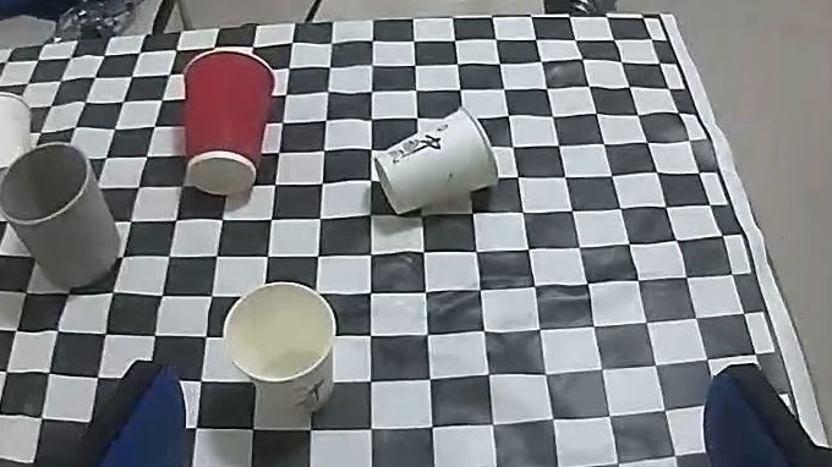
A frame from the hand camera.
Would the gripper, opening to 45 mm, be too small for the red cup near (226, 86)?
Yes.
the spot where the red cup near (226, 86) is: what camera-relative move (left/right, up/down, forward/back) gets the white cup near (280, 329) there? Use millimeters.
Left 83 mm, then up 182 mm, then forward 162 mm.
